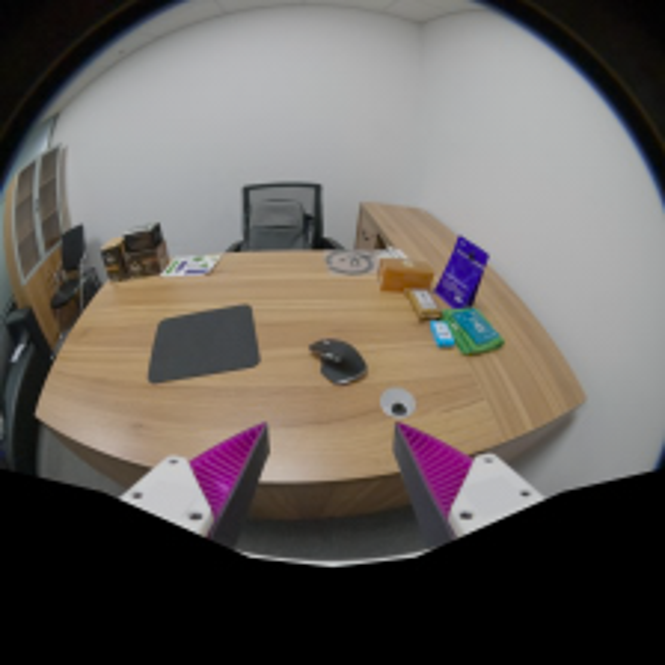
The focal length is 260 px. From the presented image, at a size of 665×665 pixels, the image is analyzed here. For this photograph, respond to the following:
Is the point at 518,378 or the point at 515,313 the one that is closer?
the point at 518,378

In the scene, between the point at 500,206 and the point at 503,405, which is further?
the point at 500,206

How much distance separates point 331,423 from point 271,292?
1.345 ft

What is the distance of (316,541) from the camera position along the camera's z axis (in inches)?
30.94

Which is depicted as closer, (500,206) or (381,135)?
(500,206)

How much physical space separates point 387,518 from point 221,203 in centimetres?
220.7

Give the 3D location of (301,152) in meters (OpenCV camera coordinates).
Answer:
(-0.221, -1.249, 1.495)

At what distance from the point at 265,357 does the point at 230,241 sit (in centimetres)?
170.5

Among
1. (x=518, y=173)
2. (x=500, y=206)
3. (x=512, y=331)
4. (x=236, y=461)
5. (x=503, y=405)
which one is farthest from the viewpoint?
(x=500, y=206)

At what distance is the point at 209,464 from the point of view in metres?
0.10

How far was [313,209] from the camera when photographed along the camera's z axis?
1269 mm

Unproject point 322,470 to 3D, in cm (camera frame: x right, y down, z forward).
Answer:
(-1.7, 21.5, 36.2)

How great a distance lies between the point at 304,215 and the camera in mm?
1200

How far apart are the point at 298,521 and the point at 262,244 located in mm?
1249

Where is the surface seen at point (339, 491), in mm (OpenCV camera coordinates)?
(13, 305, 428)

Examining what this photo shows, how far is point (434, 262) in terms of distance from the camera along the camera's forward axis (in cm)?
93.2

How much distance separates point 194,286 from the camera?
69.2 centimetres

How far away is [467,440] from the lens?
406 millimetres

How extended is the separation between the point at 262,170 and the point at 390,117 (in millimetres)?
1013

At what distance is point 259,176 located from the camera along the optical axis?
5.164 feet

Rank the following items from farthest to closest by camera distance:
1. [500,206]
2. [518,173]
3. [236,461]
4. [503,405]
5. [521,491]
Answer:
[500,206]
[518,173]
[503,405]
[236,461]
[521,491]

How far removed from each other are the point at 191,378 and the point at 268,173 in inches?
65.38

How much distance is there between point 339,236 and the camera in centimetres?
197.8
